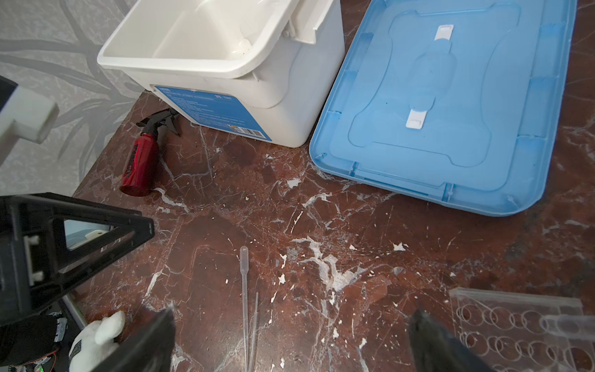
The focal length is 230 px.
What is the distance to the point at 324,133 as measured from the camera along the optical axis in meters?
0.347

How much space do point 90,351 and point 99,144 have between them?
1.700 feet

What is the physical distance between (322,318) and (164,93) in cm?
37.7

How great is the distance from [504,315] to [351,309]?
132mm

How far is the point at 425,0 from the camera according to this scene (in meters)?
0.375

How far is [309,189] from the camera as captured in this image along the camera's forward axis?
0.329 metres

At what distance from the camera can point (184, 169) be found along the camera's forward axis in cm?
43.8

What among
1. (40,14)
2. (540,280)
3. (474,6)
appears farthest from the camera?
(40,14)

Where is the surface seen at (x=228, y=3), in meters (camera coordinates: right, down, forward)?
(-0.132, -0.321, 0.434)

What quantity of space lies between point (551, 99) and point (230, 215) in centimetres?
40.9

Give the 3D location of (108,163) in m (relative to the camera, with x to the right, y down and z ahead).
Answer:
(-0.458, -0.051, 0.546)

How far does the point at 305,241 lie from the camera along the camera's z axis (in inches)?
11.87

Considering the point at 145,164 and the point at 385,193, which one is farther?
the point at 145,164

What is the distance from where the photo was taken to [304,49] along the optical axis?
26.6 centimetres

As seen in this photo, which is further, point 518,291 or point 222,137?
point 222,137

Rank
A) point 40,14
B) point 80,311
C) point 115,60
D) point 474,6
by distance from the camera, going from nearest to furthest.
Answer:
point 115,60, point 474,6, point 80,311, point 40,14

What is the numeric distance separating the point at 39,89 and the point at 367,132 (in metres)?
0.716

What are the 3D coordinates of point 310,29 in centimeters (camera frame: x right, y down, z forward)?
(1.2, -14.1, 22.5)

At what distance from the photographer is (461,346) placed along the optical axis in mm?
74

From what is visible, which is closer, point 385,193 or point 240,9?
point 385,193

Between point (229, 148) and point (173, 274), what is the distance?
8.37 inches

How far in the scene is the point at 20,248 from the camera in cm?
12.6

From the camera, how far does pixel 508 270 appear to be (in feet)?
0.734
